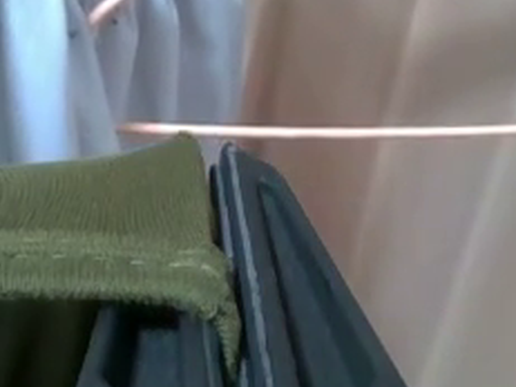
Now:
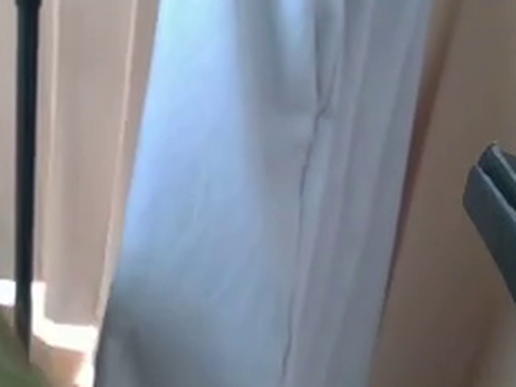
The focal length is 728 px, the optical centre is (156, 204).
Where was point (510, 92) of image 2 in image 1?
[327, 186]
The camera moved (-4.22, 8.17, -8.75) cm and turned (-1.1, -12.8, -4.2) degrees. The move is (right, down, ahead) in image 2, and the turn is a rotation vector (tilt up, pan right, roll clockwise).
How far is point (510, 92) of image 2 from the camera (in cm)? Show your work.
In image 1: (327, 186)
Lens distortion: small
Corrected for the turn = (327, 186) rotated by (1.1, 12.8, 4.2) degrees = (513, 190)
Parallax in y = 190 − 92 = 98 px
Pixels from centre = 190 − 204 = -14 px
Depth = (focal length × move down − pixels from centre × move ahead) / parallax = (728 × 8.17 − (-14) × (-8.75)) / 98 = (5947.76 − 122.5) / 98 = 5825.26 / 98 = 59.4 cm
